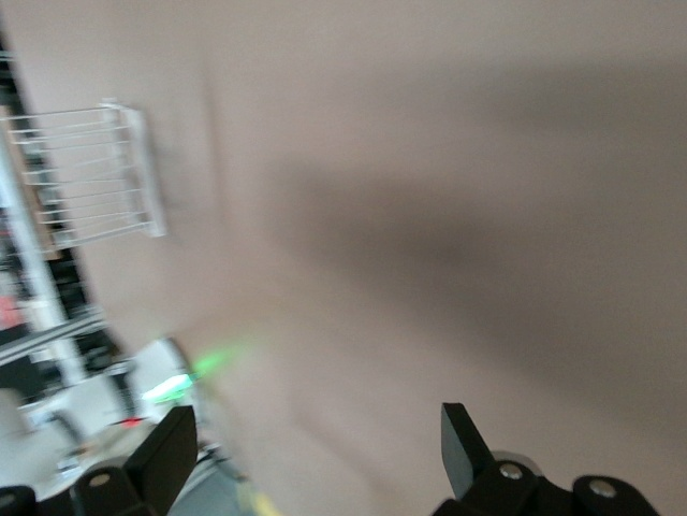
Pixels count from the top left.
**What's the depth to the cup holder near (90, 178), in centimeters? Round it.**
95 centimeters

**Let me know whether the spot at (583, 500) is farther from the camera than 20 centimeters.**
no

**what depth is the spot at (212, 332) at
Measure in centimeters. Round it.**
80 centimeters

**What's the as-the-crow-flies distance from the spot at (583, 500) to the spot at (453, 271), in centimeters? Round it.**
28 centimeters

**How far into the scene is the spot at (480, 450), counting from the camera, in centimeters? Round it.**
12 centimeters

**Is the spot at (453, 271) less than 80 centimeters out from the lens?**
yes

